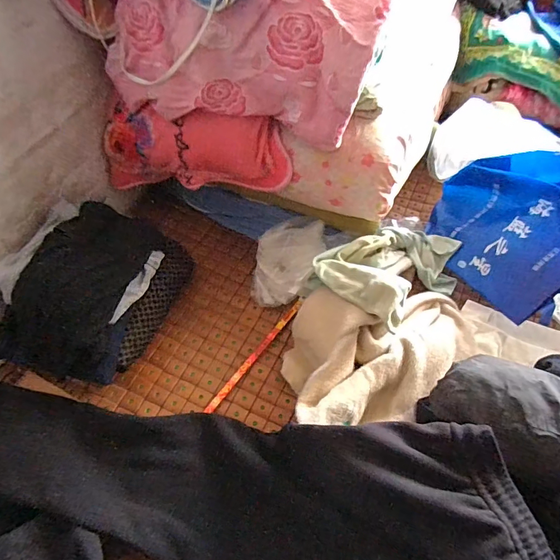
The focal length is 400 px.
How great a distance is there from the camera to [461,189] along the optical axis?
91.6cm

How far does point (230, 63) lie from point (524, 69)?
0.835 metres

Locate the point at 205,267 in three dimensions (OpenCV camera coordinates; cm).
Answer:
(-17.1, -2.4, 94.2)

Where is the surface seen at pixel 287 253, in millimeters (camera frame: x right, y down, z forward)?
(18, -53, 896)

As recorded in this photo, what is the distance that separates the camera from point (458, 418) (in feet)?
1.891

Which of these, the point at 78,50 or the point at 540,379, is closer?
the point at 540,379

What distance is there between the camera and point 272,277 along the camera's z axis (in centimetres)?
87.7

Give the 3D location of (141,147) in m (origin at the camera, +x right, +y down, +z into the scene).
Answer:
(-0.288, -0.270, 0.884)

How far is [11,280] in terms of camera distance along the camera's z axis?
676mm

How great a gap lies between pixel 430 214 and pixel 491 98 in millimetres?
396

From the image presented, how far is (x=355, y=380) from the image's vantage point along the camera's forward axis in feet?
2.209

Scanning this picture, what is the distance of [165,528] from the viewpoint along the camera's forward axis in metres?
0.608

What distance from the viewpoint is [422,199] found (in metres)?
1.089

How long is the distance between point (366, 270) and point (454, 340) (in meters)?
0.216

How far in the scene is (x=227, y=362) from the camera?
0.792 m

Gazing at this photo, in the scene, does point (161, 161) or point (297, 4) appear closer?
point (297, 4)

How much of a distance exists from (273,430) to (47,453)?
14.72 inches

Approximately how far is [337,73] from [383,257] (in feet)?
1.193

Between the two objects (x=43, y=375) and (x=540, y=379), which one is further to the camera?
(x=43, y=375)

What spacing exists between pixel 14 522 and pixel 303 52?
83.6 centimetres

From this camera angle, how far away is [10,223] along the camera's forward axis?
783mm

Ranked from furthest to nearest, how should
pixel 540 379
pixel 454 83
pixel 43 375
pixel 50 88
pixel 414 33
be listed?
pixel 454 83
pixel 414 33
pixel 50 88
pixel 43 375
pixel 540 379

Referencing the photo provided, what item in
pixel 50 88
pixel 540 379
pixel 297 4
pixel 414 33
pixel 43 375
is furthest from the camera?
pixel 414 33
